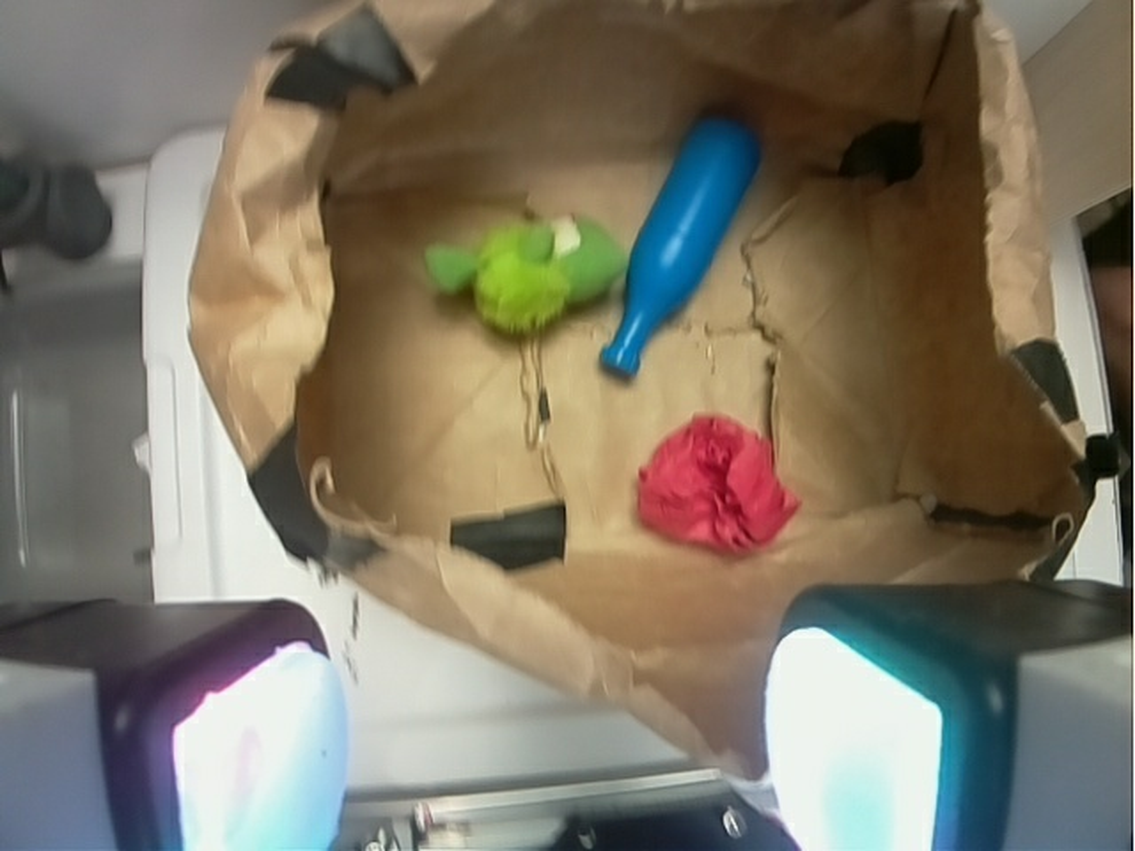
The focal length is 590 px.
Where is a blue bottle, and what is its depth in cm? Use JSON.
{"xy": [715, 167], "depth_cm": 23.9}
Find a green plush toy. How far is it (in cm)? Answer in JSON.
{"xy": [534, 270], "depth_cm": 22.2}
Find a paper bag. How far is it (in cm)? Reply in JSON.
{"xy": [869, 318], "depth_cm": 25.8}
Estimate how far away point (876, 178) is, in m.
0.249
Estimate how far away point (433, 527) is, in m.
0.249
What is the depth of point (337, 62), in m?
0.153
